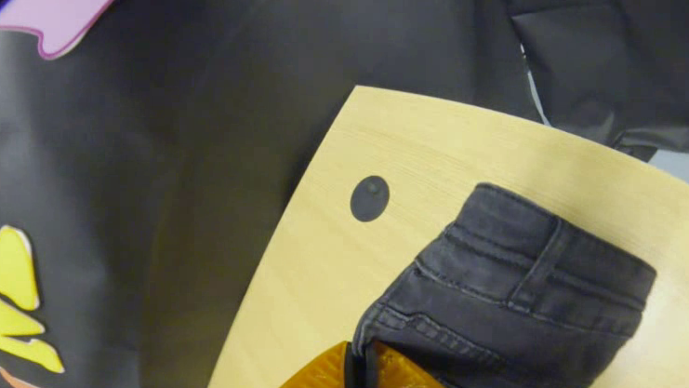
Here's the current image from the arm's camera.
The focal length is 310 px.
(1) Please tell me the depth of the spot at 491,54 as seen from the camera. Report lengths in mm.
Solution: 485 millimeters.
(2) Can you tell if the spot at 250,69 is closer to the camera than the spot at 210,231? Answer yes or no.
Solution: Yes.
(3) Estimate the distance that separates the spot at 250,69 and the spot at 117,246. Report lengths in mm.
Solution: 333 millimeters.
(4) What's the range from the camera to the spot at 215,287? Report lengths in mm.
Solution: 465 millimeters.
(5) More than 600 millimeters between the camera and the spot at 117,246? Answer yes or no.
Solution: No.
